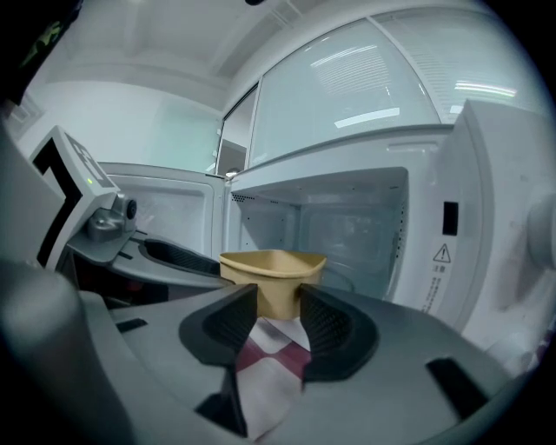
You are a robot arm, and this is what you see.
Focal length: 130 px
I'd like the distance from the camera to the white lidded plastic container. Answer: No white lidded plastic container visible.
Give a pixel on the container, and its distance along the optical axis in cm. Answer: (271, 266), 23.1 cm
